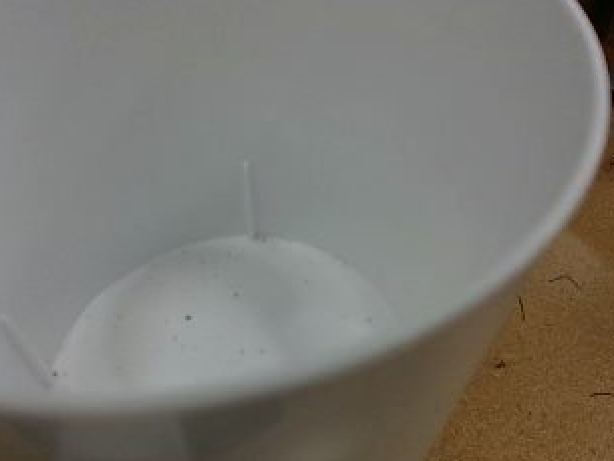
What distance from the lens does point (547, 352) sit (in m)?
0.45

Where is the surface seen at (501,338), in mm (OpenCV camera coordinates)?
(148, 82, 461)

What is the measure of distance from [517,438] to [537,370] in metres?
0.06

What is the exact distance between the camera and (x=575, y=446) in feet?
1.29

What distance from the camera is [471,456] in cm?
38.8

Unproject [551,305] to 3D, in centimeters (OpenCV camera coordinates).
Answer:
(19.7, 6.0, 48.9)

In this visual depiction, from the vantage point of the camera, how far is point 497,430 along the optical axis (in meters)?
0.40

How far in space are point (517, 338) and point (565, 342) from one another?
3.5 cm

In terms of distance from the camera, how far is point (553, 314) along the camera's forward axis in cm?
48.0

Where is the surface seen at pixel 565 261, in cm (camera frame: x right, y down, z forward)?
(22.4, 2.7, 52.8)

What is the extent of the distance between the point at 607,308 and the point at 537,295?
0.05m

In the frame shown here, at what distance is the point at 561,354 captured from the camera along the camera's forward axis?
45.1 cm

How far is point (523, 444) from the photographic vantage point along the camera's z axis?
1.297ft

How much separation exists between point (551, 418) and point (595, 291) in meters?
0.14

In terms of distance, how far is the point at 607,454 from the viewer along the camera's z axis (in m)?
0.39

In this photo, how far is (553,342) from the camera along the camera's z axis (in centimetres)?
45.9
